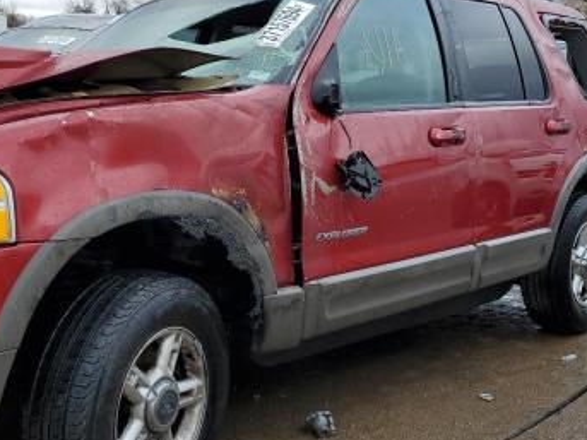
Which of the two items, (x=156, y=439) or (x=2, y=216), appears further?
(x=156, y=439)

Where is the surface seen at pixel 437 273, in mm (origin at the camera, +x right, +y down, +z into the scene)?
(592, 220, 3678)

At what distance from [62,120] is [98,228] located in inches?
12.7

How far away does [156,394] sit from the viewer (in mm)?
2602

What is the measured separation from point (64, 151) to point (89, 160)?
0.27 feet

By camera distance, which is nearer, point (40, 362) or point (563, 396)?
point (40, 362)

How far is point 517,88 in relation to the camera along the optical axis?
4300mm

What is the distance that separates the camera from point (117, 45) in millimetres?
3755

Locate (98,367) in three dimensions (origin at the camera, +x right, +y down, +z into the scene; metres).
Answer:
(-0.55, 0.41, 2.39)

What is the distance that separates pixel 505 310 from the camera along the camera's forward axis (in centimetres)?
549

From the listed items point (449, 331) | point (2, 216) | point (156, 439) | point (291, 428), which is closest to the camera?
point (2, 216)

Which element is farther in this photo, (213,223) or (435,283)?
(435,283)

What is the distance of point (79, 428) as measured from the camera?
2.35 meters

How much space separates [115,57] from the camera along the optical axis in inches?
104

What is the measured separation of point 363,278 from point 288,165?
574mm

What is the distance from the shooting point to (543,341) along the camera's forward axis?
486 centimetres

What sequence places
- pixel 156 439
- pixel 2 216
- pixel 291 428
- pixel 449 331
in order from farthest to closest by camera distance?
1. pixel 449 331
2. pixel 291 428
3. pixel 156 439
4. pixel 2 216

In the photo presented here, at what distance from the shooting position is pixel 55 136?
235cm

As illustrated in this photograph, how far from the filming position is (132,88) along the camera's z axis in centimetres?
279

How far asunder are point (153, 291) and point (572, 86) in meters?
3.00

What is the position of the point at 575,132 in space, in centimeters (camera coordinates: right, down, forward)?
(145, -45, 462)

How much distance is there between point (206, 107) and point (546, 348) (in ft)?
9.03

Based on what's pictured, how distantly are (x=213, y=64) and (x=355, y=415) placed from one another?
160 cm
